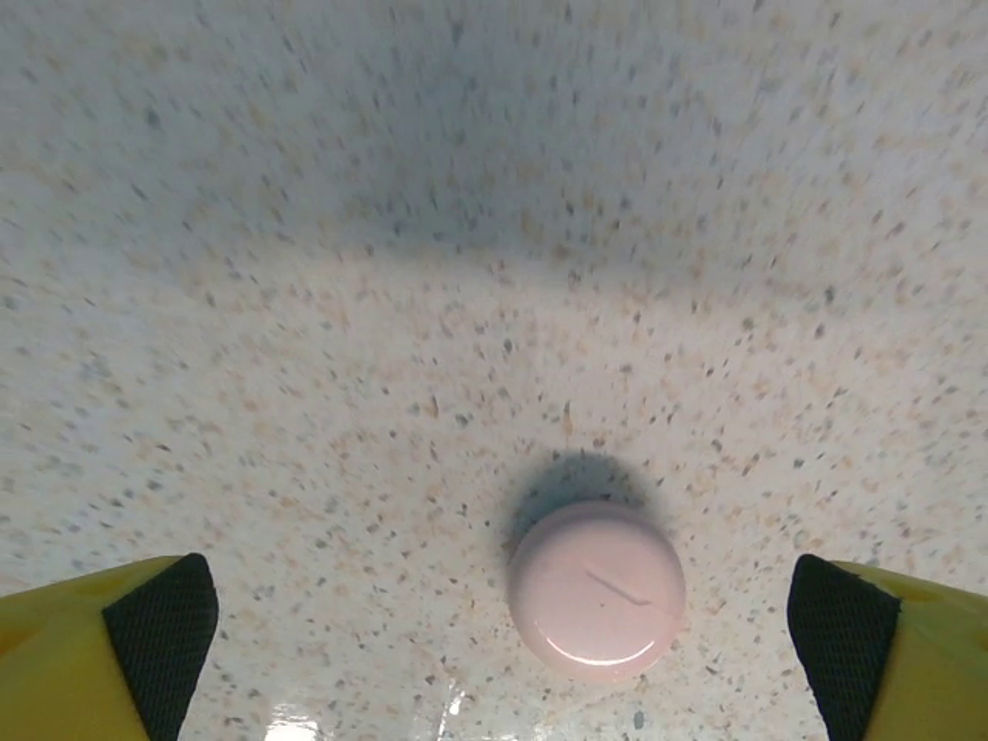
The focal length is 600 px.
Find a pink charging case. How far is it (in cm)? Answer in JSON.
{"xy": [595, 582], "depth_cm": 16.0}
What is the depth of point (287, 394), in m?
0.180
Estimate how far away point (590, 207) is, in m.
0.181
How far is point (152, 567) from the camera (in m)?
0.084
